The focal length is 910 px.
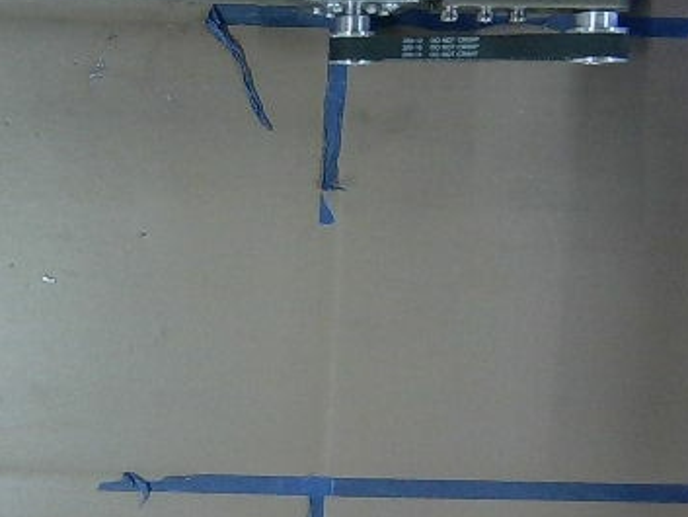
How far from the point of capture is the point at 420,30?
0.400 meters

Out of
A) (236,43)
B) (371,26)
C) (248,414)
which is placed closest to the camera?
(371,26)

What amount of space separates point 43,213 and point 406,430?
0.218 meters

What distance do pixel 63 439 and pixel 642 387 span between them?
11.93 inches

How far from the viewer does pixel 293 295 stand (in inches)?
18.32

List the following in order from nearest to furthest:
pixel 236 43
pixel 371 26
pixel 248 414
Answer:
pixel 371 26, pixel 236 43, pixel 248 414

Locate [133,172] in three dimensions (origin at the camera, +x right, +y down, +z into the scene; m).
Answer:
(-0.105, -0.043, 0.446)

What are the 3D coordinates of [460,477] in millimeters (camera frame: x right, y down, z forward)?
(61, 115, 491)

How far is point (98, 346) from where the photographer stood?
0.457 meters

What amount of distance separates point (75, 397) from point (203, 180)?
131mm

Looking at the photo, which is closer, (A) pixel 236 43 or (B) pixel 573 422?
(A) pixel 236 43

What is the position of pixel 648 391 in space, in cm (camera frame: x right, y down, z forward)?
(15.8, 6.9, 49.6)

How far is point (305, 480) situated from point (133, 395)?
10.1 centimetres

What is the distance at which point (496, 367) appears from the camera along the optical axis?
1.588 feet

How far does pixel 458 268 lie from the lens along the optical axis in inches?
18.63

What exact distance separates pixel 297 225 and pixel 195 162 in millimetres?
60

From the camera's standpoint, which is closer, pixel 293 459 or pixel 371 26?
pixel 371 26

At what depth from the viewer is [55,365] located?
0.456 meters

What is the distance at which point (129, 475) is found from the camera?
0.470 m

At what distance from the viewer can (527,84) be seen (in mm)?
462

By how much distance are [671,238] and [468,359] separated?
0.394 feet

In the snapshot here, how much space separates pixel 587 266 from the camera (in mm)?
481
